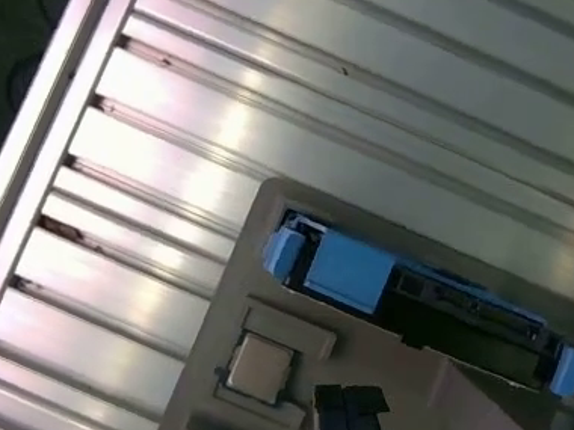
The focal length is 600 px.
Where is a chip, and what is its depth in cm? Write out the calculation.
Pixel: (260, 367)
Endpoints: (249, 395), (271, 341)
Size in the image = √((271 − 249)² + (395 − 341)²) = 58 px
Real size ≈ 3.3 cm
Depth = focal length × real size ÷ size in the image = 600 × 3.3 ÷ 58 = 34.1 cm
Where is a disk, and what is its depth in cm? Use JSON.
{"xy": [431, 299], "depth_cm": 21.1}
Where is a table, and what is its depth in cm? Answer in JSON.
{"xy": [431, 41], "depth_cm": 37.4}
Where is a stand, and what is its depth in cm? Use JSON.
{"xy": [204, 408], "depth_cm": 35.0}
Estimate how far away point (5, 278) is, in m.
0.358
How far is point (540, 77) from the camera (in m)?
0.372
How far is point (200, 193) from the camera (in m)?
0.364
